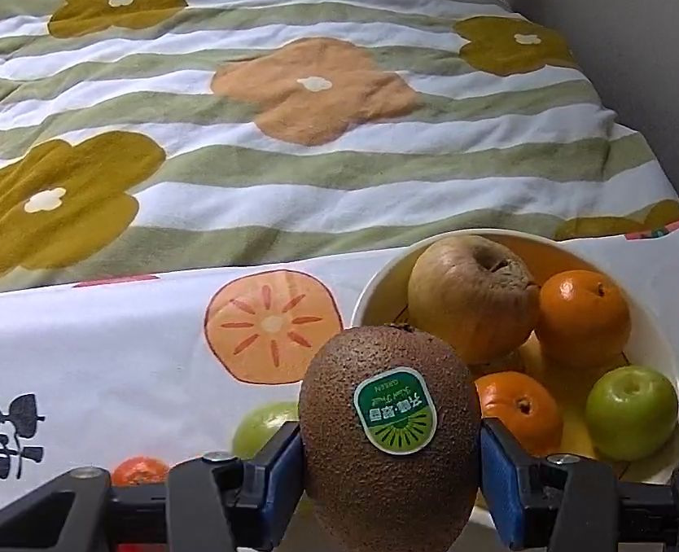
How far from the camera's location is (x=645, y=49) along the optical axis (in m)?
0.98

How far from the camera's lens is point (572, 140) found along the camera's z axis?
2.618 feet

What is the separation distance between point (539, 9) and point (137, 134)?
3.256ft

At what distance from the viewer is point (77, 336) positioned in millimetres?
339

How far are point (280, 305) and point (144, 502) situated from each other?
0.27 metres

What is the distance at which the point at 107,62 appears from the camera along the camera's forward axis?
862 mm

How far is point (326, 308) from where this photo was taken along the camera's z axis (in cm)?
36.9

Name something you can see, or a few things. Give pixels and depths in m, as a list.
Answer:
- kiwi (390, 444): 0.129 m

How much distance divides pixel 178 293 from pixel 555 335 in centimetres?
22.7

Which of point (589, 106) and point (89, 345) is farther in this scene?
point (589, 106)

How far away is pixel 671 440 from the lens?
0.944ft

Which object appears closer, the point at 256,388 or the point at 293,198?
the point at 256,388

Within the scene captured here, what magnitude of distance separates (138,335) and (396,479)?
9.98 inches

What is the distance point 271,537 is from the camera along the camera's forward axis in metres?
0.10

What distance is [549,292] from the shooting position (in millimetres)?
334

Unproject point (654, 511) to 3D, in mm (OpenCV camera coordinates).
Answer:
(53, 40, 87)

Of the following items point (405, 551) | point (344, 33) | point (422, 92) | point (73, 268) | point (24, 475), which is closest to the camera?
point (405, 551)

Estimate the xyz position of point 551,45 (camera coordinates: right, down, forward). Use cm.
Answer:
(37.3, -41.9, 98.8)
